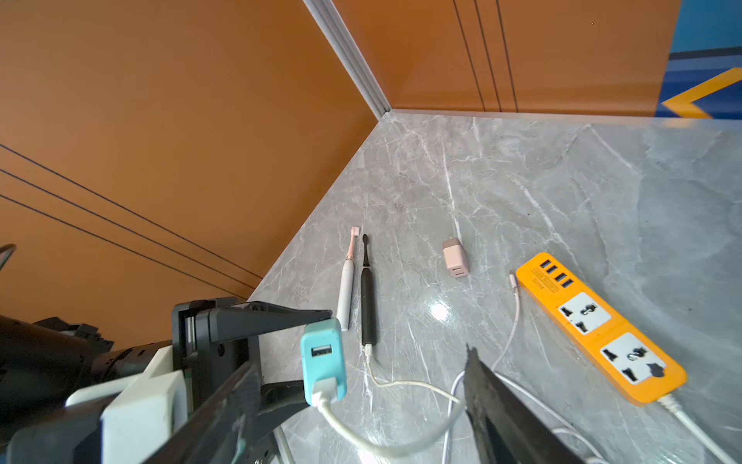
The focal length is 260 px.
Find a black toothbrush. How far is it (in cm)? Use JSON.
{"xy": [367, 277], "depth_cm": 50.6}
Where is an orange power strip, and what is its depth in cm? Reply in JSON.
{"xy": [640, 369], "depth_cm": 24.8}
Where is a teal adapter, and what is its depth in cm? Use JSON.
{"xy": [323, 360], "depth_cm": 16.0}
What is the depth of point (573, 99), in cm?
45.6
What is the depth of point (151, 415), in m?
0.099
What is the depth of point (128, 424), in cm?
9.6
